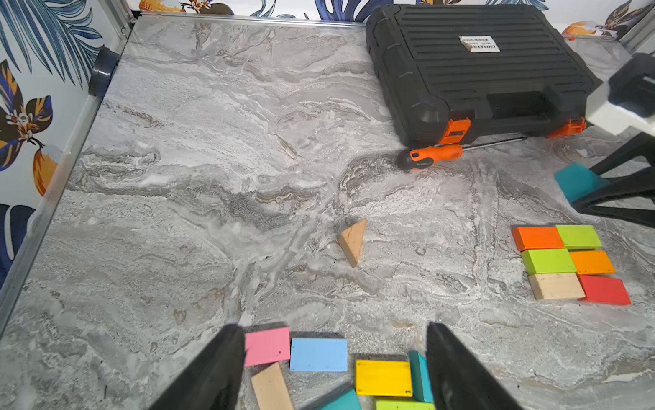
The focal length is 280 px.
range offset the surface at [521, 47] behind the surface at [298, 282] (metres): 0.127
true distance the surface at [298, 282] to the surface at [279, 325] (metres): 0.049
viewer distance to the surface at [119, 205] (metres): 0.377
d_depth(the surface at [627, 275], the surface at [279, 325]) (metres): 0.056
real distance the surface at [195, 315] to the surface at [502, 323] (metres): 0.366
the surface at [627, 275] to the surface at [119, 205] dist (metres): 0.700
